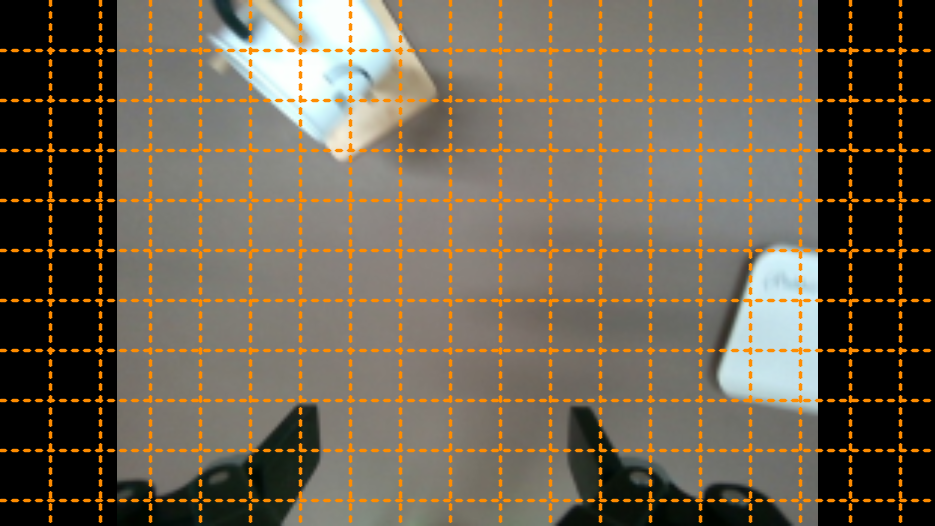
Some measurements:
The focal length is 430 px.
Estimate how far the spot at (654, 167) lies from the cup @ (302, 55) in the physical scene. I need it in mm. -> 459 millimetres
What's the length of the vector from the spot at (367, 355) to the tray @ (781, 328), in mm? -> 596 millimetres
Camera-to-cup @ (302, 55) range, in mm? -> 268 millimetres
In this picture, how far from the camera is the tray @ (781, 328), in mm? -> 598 millimetres
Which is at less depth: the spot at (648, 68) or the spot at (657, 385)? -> the spot at (648, 68)
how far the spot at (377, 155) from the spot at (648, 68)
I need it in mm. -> 369 millimetres
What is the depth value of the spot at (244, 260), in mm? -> 600 millimetres
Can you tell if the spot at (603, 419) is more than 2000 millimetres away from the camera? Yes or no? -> no
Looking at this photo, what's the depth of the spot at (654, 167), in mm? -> 563 millimetres
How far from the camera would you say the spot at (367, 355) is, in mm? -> 625 millimetres
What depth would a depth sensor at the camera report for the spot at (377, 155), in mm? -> 568 millimetres
